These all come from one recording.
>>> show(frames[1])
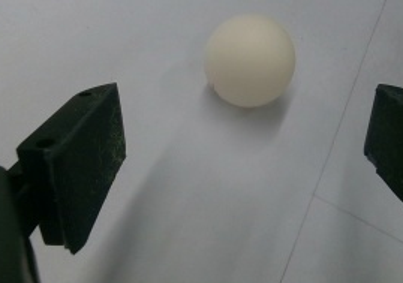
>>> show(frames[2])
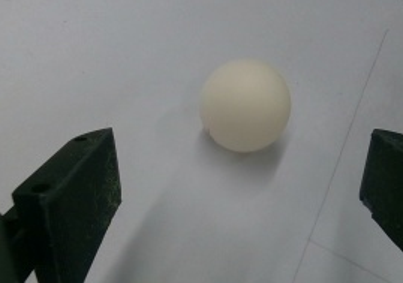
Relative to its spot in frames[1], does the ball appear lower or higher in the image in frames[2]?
lower
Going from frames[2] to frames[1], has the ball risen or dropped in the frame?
risen
